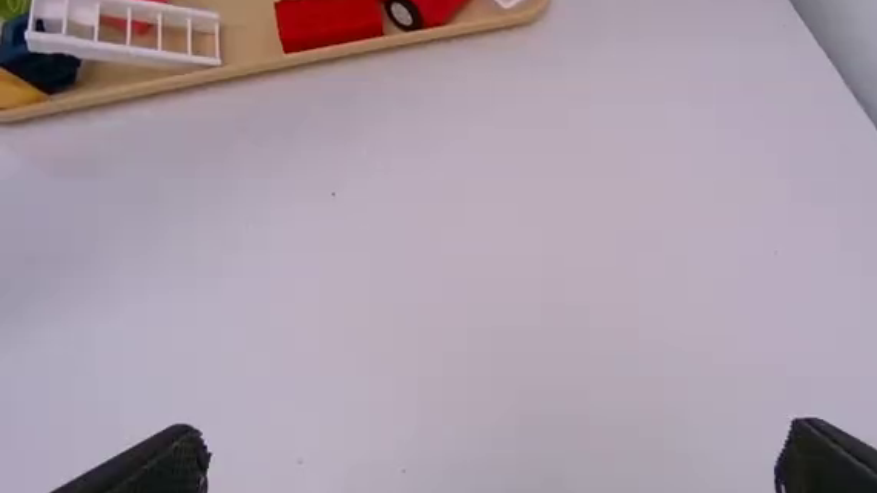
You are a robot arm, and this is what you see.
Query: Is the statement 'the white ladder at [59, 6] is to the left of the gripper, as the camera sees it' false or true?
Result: true
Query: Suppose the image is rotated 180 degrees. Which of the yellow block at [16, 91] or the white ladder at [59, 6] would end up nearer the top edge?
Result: the yellow block
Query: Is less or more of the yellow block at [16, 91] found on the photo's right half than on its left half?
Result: less
